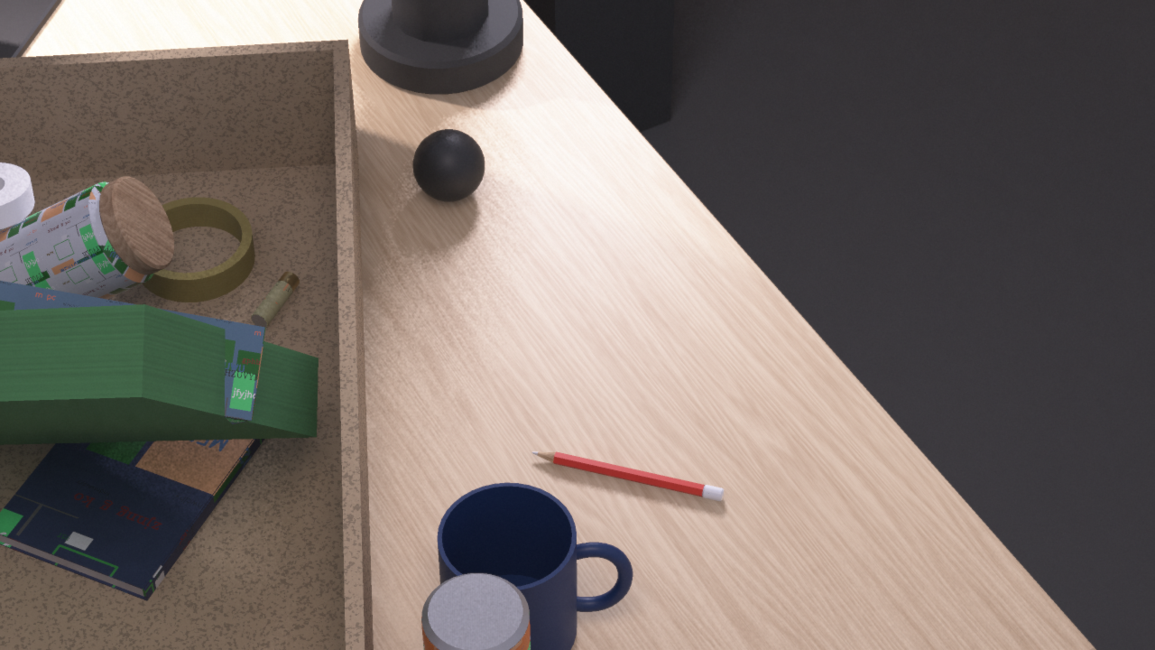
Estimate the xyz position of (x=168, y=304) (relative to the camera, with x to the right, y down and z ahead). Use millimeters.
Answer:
(-309, -15, 1822)

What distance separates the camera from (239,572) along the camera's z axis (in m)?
1.643

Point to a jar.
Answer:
(90, 242)

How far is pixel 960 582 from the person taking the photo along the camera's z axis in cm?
164.0

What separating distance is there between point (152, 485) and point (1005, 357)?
1451mm

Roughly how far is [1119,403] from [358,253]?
51.77 inches

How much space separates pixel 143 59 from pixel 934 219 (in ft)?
4.731

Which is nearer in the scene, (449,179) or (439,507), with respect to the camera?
(439,507)

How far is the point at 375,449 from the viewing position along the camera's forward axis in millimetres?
1725

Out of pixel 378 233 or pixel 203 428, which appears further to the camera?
pixel 378 233

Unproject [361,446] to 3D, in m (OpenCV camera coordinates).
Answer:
(-0.144, 0.081, 1.607)

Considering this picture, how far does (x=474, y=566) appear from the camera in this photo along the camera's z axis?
1.621 metres

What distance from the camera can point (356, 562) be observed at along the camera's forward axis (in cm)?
150.0

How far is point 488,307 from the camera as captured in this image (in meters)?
1.824

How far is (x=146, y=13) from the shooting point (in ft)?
6.791

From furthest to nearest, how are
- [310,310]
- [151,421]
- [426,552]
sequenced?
[310,310]
[426,552]
[151,421]

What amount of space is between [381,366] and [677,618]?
1.029 ft

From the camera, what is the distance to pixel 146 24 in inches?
81.09
